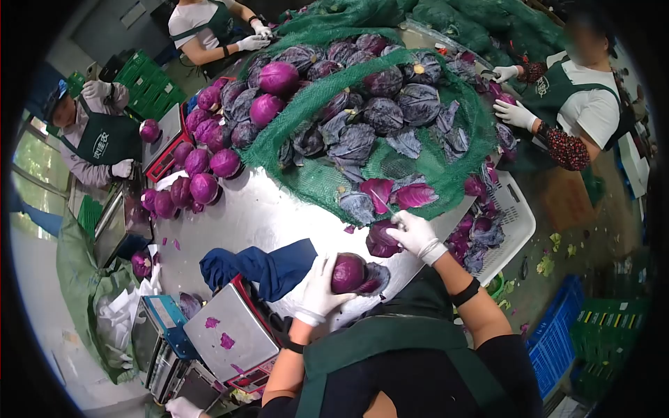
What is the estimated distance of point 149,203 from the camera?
0.65 m

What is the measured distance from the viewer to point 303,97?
48.3cm

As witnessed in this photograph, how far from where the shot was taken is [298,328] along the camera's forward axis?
378mm

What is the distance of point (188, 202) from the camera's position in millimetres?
638

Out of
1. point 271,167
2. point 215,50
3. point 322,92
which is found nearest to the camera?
point 322,92

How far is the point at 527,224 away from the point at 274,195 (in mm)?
1109

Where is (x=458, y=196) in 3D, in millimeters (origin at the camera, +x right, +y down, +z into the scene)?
(342, -28, 538)

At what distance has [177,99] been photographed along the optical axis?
6.393 ft

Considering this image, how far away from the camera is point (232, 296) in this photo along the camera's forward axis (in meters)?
0.47

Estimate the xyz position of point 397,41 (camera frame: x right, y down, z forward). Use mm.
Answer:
(245, -664, 651)

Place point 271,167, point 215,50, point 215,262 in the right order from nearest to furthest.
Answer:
point 271,167, point 215,262, point 215,50

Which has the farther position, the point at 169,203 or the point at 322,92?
the point at 169,203

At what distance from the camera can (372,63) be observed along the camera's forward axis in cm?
45.3

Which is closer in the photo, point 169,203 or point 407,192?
point 407,192

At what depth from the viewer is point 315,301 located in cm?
41.0

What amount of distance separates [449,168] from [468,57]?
1.818 ft

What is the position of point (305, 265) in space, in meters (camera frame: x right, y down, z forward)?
(-0.086, 0.161, 0.564)

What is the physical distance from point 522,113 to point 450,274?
626mm

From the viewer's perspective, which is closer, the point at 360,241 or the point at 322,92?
the point at 322,92

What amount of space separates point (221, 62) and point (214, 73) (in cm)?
7.7

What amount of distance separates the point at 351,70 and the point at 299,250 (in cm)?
49.9

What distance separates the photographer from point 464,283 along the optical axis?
13.32 inches

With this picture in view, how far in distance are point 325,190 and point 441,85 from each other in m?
0.59
